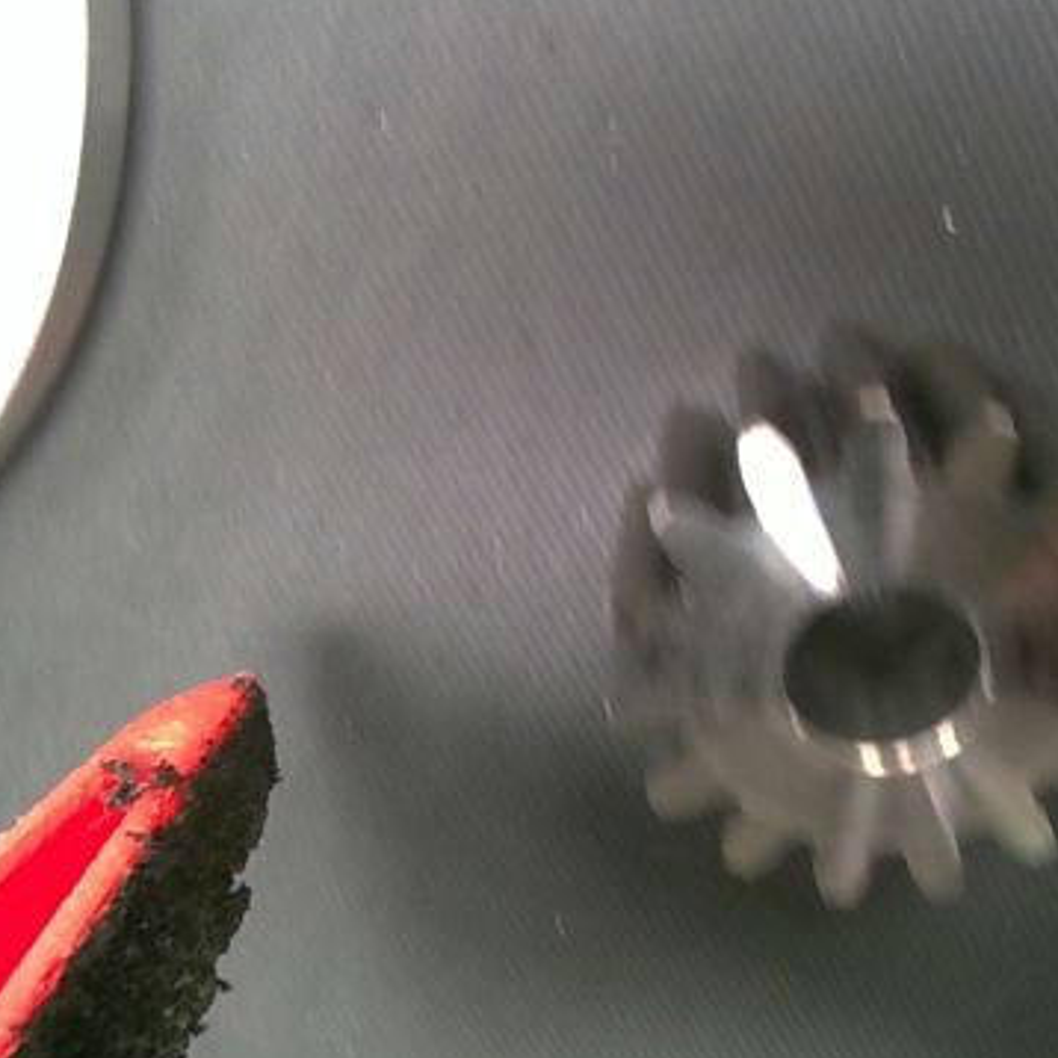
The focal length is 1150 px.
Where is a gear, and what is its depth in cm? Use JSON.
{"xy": [879, 601], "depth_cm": 8.3}
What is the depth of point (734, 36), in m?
0.094
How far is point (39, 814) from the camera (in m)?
0.074
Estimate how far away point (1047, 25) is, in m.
0.092
